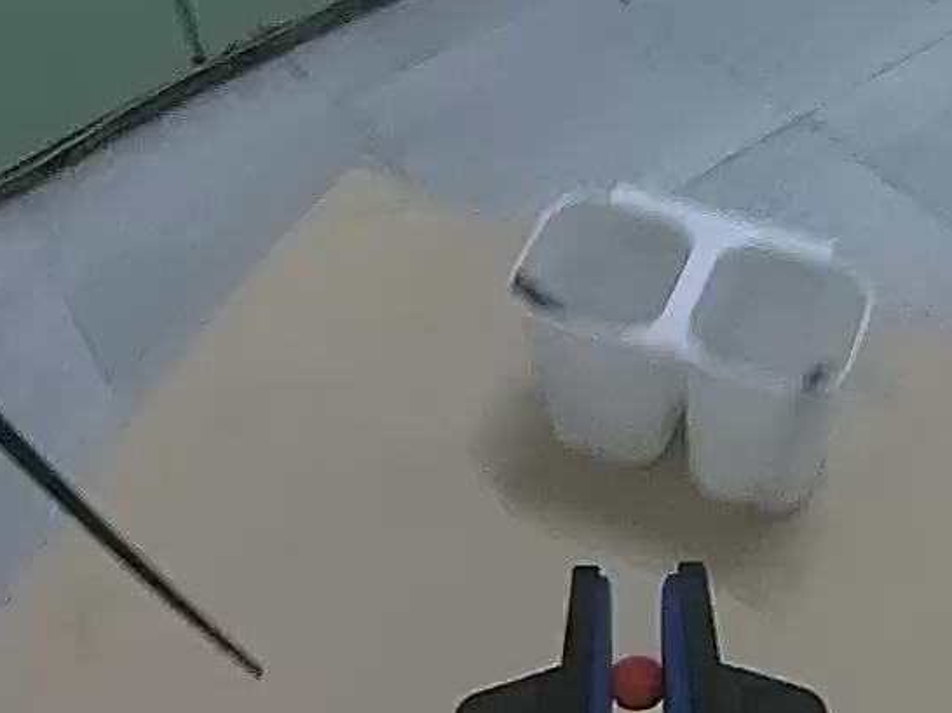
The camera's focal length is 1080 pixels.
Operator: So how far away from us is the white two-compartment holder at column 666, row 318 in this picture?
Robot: The white two-compartment holder at column 666, row 318 sits about 17.8 inches away.
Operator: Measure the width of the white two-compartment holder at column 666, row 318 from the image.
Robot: Something like 5.7 inches.
